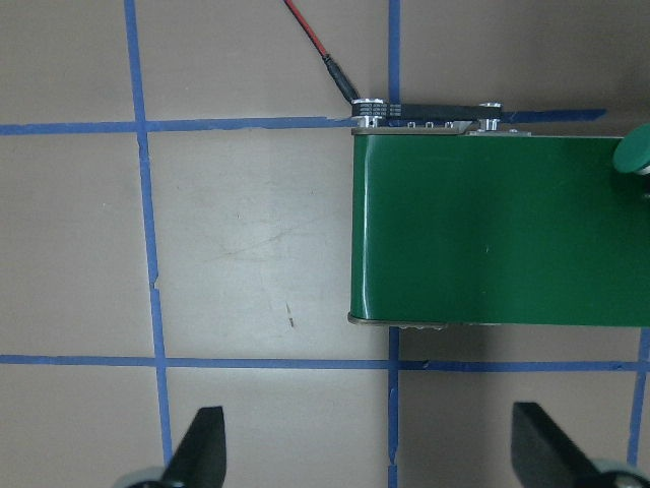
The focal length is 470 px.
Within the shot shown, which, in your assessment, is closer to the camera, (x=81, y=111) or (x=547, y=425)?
(x=547, y=425)

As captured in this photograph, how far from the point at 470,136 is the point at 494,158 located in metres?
0.025

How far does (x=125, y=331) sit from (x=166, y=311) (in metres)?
0.050

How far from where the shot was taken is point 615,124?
41.8cm

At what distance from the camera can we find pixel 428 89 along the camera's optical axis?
42.3 cm

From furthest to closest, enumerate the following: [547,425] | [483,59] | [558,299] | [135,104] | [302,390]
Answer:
[302,390] > [135,104] > [483,59] > [558,299] > [547,425]

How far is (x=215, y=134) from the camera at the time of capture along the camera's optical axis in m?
0.443

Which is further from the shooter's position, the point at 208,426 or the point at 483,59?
the point at 483,59

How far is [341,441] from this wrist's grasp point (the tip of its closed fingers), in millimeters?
363

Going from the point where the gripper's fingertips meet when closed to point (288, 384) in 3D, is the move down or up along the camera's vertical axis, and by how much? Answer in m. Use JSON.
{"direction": "down", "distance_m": 0.085}

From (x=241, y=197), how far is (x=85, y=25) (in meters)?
0.211

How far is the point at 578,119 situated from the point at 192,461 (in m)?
0.432

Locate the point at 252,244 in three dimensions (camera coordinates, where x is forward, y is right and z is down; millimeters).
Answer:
(460, -74, -1)

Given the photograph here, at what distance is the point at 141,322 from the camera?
1.583 feet

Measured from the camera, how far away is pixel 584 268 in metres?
0.375

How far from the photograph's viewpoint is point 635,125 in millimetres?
418

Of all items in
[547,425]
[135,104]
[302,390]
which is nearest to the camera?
[547,425]

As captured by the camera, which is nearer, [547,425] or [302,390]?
[547,425]

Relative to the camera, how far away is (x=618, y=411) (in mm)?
466

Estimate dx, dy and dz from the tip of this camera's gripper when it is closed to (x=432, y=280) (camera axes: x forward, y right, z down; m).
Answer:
(0.220, 0.072, -0.030)

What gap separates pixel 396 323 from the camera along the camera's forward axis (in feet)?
1.269

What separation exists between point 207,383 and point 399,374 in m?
0.198

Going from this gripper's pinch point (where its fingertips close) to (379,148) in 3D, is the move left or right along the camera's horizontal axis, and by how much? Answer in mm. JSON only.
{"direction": "right", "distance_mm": 27}

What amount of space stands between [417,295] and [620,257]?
6.36 inches

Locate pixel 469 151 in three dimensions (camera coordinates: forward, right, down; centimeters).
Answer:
(36.1, 10.9, -7.2)

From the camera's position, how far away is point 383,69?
1.386ft

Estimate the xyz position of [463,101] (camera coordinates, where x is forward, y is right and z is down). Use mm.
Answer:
(423, 122, -130)
